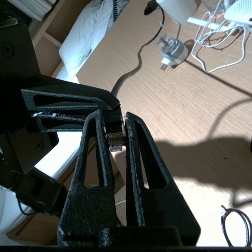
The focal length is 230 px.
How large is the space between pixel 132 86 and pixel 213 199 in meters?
0.431

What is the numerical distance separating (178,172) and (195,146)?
0.064m

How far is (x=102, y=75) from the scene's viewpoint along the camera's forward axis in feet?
2.989

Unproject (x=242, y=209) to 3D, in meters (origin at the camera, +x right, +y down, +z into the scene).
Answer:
(0.179, 0.130, 0.377)

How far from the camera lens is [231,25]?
0.534 meters

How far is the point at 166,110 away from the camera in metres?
0.584

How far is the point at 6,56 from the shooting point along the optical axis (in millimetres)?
151

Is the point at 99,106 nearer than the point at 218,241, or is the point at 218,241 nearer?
the point at 99,106

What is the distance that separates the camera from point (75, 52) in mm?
1766

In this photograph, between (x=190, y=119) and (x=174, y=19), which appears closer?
(x=190, y=119)

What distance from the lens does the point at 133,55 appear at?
807 mm

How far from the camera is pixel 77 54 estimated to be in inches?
67.31

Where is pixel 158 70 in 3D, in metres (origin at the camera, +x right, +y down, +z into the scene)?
(0.091, -0.162, 0.673)

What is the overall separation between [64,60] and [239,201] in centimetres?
185.3

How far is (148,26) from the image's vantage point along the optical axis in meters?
0.821

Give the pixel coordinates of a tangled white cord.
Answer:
(215,38)

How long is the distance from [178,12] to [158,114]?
0.314 meters

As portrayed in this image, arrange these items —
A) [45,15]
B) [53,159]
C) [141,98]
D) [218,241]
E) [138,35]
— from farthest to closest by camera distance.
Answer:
1. [45,15]
2. [53,159]
3. [138,35]
4. [141,98]
5. [218,241]
